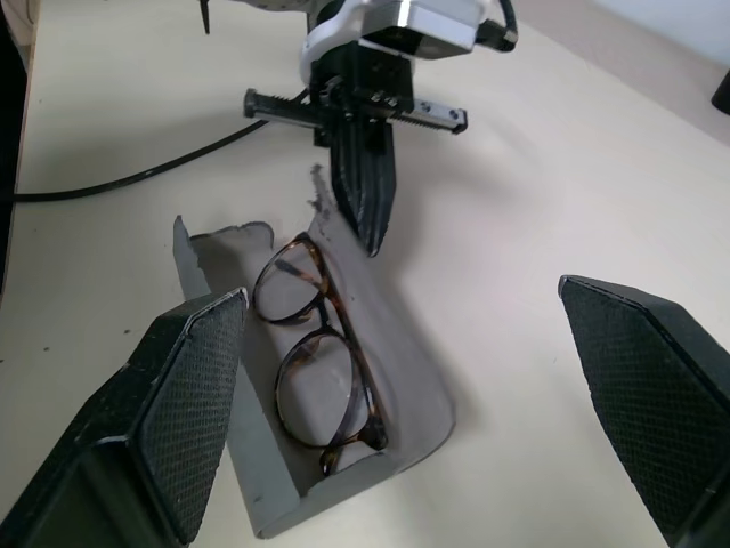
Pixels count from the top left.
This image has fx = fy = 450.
Is the point at column 224, row 140 out past 6 in from the camera?
=> Yes
Estimate depth: the point at column 367, row 225. Tell me briefly.
=> Maybe 9.4 in.
is the camera less than 5 in away from the point at column 618, row 388
=> Yes
Need the closer of the point at column 388, row 22 and the point at column 641, row 349 to the camera. Tell me briefly.
=> I'd say the point at column 641, row 349.
What's the camera depth reading for the point at column 301, row 395? Tell me briefly.
=> The camera is 8.6 in from the point at column 301, row 395.
Tell me how far into the scene the point at column 608, row 365 sits, measured from the camera. Tell me briefly.
=> It's 3.3 in away.
The point at column 388, row 22 to the point at column 224, row 140, how far? Tell me briefly.
=> Best guess: 7.5 in.
